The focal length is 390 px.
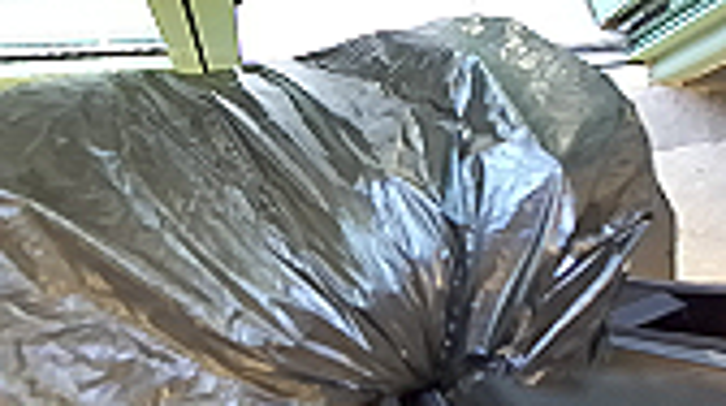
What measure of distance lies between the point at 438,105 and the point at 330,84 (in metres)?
0.04

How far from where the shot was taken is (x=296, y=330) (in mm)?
118

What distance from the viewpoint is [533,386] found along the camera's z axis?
104 millimetres

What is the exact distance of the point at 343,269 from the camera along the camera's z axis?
122mm

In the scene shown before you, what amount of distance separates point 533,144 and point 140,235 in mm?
135

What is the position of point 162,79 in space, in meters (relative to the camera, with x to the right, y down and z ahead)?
(-0.083, -0.051, 0.163)

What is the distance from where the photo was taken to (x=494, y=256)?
123mm

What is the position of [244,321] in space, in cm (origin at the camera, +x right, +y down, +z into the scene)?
(-3.6, 3.6, 12.0)

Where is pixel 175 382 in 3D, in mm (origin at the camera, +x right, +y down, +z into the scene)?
(-57, 54, 119)

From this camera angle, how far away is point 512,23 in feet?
0.62

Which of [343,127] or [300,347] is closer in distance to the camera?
[300,347]

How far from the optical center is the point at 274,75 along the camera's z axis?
16.3cm

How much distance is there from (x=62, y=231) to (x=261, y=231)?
6.7 cm

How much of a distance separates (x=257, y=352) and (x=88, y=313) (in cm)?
5.7

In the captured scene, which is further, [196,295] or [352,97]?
[352,97]

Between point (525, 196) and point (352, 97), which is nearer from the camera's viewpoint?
point (525, 196)

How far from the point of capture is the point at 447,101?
14.7cm

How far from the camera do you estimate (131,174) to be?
13.9cm

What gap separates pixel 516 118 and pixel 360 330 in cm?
8.9

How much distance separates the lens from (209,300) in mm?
123

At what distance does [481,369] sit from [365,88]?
0.359 ft
